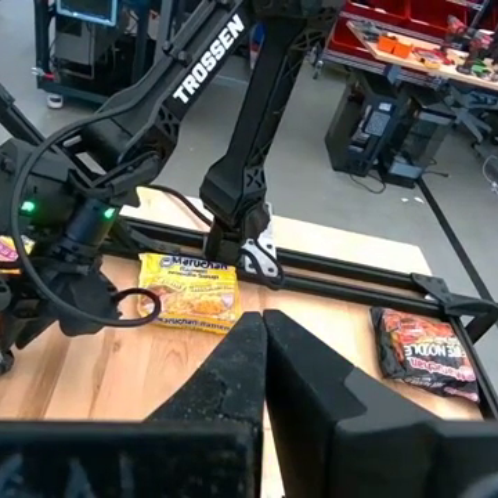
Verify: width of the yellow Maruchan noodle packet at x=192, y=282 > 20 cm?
no
